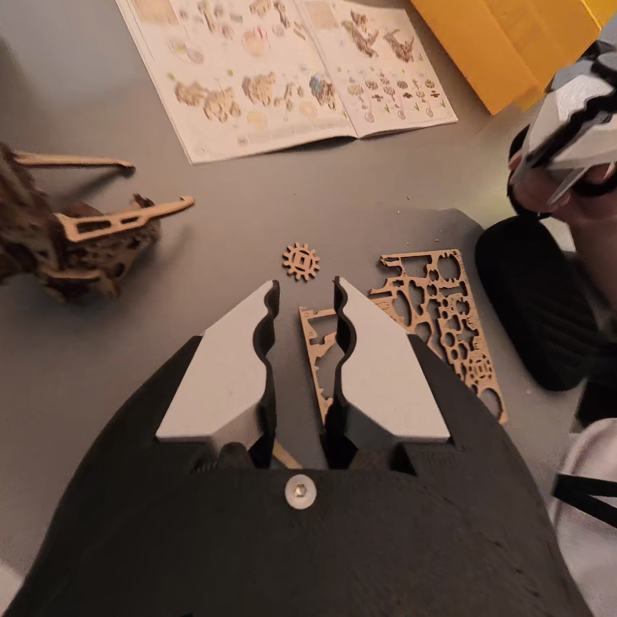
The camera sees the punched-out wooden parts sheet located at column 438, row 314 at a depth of 24.3 centimeters.
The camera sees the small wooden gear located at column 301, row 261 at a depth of 20.2 centimeters.
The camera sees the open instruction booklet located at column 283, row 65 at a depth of 21.5 centimeters.
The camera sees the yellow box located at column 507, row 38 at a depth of 28.0 centimeters.
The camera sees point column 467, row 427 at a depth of 6.5 centimeters.
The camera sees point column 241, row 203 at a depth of 19.1 centimeters.
